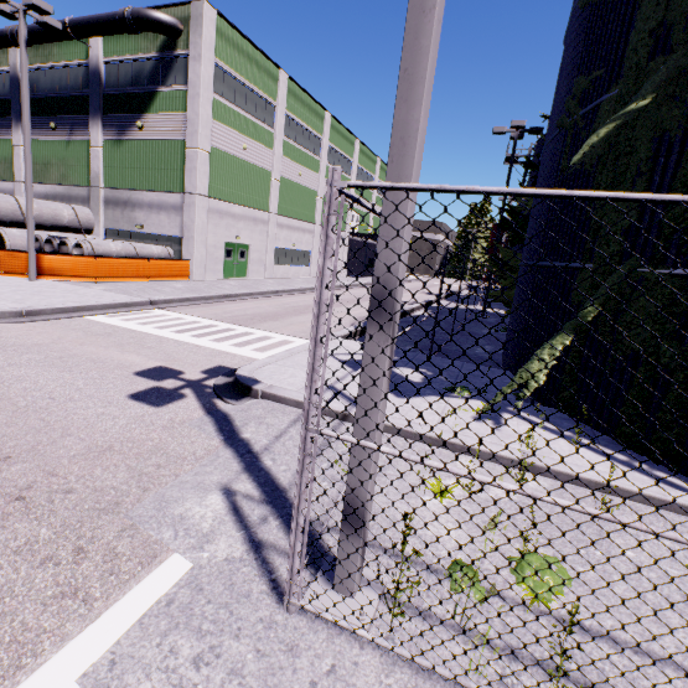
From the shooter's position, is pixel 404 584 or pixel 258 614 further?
pixel 404 584

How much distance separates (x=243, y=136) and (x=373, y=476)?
1109 inches

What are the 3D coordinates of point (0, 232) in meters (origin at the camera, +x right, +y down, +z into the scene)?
(-17.92, -5.84, 20.32)

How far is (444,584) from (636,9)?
9.51 meters

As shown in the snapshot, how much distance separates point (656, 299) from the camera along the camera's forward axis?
6079mm

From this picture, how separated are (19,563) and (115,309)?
11.7 meters

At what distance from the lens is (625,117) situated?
5.66 m

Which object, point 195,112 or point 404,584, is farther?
point 195,112

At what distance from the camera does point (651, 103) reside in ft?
20.3

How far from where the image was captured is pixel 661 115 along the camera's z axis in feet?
19.9

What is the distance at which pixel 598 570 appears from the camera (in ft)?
12.7

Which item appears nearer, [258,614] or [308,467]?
[308,467]

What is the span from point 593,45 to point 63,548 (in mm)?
11808

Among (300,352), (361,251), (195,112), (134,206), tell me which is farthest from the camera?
(361,251)

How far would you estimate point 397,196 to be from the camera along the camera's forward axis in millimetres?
2471

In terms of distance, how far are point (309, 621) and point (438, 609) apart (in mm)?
1035

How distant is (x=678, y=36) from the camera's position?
5.84m

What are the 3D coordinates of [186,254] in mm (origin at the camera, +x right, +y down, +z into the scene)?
(-9594, -5458, 23870)

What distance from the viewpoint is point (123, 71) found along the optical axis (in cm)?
2379

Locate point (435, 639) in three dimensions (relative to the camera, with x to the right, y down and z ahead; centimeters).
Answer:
(67, 216, 297)

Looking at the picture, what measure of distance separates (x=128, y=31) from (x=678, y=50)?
2641cm

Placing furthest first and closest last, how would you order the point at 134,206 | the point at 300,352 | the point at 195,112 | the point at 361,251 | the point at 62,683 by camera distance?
the point at 361,251, the point at 134,206, the point at 195,112, the point at 300,352, the point at 62,683

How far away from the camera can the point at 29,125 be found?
1468cm
